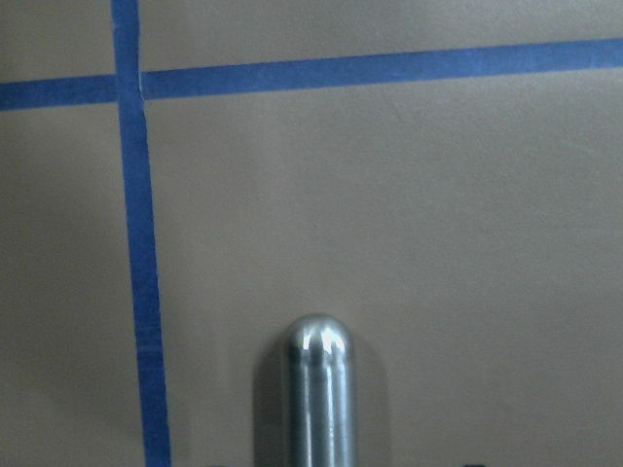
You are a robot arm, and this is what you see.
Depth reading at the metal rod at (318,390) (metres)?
About 0.144 m from the camera.
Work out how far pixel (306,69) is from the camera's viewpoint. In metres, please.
Close to 0.156 m.
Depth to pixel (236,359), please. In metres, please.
Somewhere near 0.161 m.
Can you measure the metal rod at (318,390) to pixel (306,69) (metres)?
0.108 m or so.
